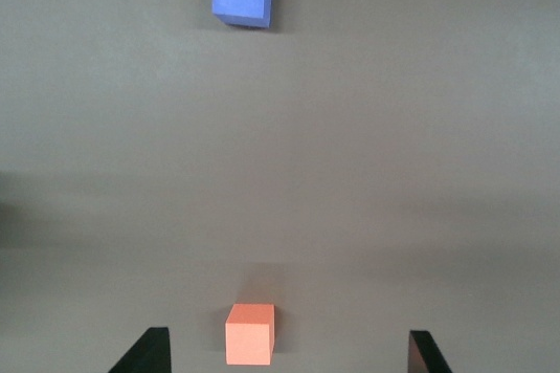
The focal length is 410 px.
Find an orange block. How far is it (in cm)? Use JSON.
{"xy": [250, 322], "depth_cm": 55.8}
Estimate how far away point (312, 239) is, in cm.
58.5
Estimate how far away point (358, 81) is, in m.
0.539
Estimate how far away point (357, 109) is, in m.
0.547
